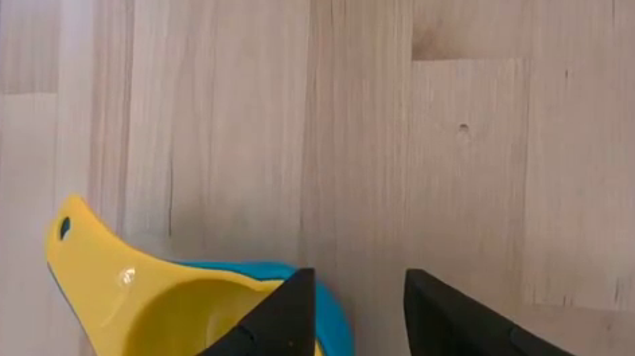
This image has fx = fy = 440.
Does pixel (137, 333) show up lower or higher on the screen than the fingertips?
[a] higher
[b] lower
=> b
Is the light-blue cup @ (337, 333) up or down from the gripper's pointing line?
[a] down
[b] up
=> a
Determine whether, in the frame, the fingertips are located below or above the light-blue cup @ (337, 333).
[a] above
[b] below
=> a
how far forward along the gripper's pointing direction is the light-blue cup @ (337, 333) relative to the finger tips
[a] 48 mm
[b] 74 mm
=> a
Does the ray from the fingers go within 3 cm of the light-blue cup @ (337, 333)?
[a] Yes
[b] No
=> b
